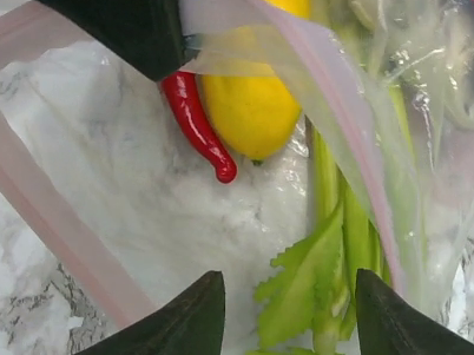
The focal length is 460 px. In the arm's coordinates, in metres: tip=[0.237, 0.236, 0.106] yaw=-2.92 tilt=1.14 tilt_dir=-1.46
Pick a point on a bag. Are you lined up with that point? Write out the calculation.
Bag: pixel (74, 136)
Going straight down, the gripper lands at: (256, 304)
Gap right in the image ≈ -0.096 m
Gap up in the image ≈ 0.085 m
Image right, in the arm's axes = (cos(yaw), sin(yaw)) = (cos(-2.92), sin(-2.92)) = (-0.976, -0.220)
Image up, in the arm's axes = (-sin(yaw), cos(yaw)) = (0.220, -0.976)
Move = gap right · image right + gap up · image up = -0.096 · (-0.976, -0.220) + 0.085 · (0.220, -0.976) = (0.112, -0.062) m
Target = tip + move = (0.237, 0.236) + (0.112, -0.062) = (0.349, 0.174) m
Length of the move = √(0.112² + (-0.062)²) = 0.128 m
Lined up (within 0.02 m)? 0.128 ≥ 0.02, so no
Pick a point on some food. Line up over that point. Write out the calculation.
Food: pixel (252, 111)
Going straight down, the gripper lands at: (256, 304)
Gap right in the image ≈ -0.007 m
Gap up in the image ≈ 0.086 m
Image right, in the arm's axes = (cos(yaw), sin(yaw)) = (cos(-2.92), sin(-2.92)) = (-0.976, -0.220)
Image up, in the arm's axes = (-sin(yaw), cos(yaw)) = (0.220, -0.976)
Move = gap right · image right + gap up · image up = -0.007 · (-0.976, -0.220) + 0.086 · (0.220, -0.976) = (0.026, -0.082) m
Target = tip + move = (0.237, 0.236) + (0.026, -0.082) = (0.263, 0.154) m
Length of the move = √(0.026² + (-0.082)²) = 0.086 m
Lined up before moving (within 0.02 m)? 0.086 ≥ 0.02, so no
